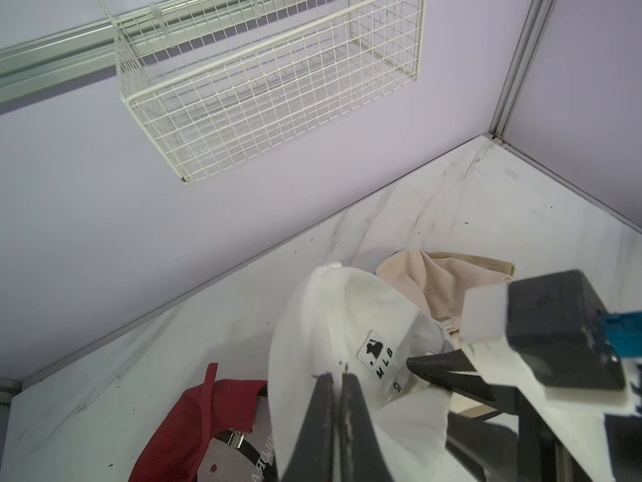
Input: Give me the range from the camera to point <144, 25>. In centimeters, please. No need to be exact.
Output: 28 cm
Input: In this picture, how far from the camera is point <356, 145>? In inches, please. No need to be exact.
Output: 21 in
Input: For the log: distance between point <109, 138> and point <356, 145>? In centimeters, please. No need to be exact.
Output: 38 cm
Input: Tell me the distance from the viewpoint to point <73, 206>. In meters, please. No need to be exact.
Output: 0.39 m
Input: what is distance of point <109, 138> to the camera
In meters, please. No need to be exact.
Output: 0.35 m
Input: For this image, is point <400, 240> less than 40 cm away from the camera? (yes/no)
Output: No
